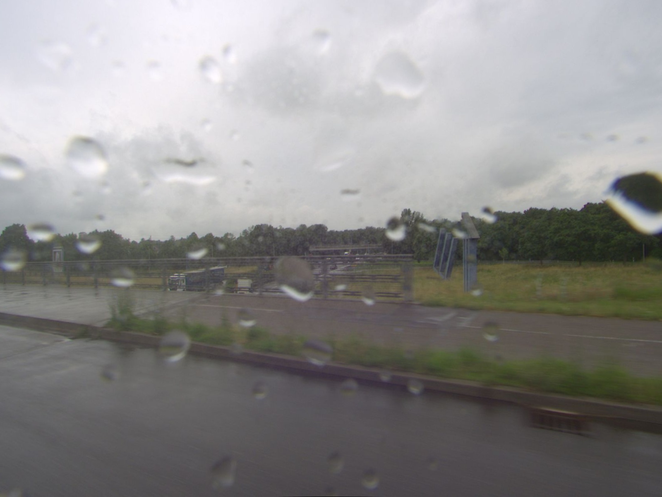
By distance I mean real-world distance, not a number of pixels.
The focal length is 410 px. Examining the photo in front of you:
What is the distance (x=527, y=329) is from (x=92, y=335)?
8.01 metres

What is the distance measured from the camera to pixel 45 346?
22.0 feet

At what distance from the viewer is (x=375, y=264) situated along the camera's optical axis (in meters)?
9.86

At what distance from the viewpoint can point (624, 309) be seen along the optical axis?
755 cm

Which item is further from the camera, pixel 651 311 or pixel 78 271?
pixel 78 271

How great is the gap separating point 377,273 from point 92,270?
12.7 meters

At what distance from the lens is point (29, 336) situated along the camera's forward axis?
7.56m

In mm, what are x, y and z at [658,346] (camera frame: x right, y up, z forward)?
(4450, -1279, 5542)

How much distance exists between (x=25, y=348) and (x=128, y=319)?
5.22 feet

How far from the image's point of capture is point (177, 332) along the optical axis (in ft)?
22.4

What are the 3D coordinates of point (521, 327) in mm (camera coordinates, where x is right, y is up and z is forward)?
(3168, -1266, 6777)

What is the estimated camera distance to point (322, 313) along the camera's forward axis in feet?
27.4

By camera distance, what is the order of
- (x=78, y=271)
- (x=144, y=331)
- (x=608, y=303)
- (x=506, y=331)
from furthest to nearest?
(x=78, y=271), (x=608, y=303), (x=144, y=331), (x=506, y=331)

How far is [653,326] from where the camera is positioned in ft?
21.5

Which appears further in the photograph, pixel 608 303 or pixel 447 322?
pixel 608 303

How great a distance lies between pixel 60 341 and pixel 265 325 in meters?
3.66

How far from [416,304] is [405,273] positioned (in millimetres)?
760

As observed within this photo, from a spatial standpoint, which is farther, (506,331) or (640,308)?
(640,308)

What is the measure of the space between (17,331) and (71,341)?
2.05m

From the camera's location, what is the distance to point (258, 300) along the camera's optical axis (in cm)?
1031

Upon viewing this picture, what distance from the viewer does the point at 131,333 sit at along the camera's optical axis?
7.27m

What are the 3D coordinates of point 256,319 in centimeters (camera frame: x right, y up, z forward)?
(-139, -128, 757)

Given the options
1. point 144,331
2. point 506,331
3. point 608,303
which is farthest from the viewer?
point 608,303
